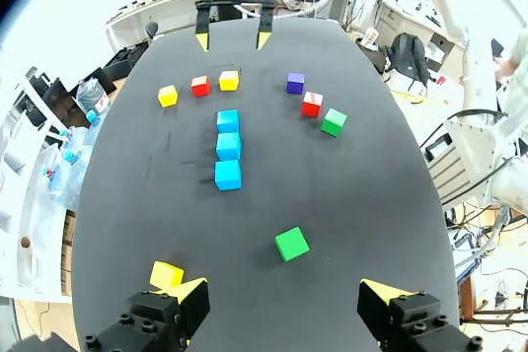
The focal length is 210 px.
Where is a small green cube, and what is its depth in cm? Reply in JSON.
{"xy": [291, 244], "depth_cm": 23.1}
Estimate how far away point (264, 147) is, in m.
0.308
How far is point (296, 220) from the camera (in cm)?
27.2
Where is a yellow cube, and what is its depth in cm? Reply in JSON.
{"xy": [167, 96], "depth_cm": 31.4}
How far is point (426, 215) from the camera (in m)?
0.285
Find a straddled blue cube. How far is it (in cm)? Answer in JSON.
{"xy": [228, 170], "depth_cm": 25.9}
